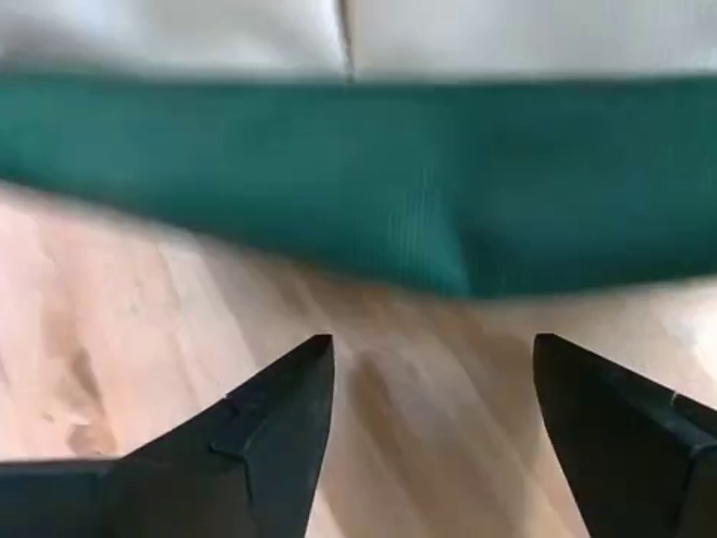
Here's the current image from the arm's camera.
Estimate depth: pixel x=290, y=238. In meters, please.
0.127
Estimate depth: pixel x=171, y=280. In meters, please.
0.143
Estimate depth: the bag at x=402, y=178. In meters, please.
0.119
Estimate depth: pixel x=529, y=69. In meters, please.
0.127
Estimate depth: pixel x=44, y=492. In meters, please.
0.037
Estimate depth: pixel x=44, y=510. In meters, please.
0.037
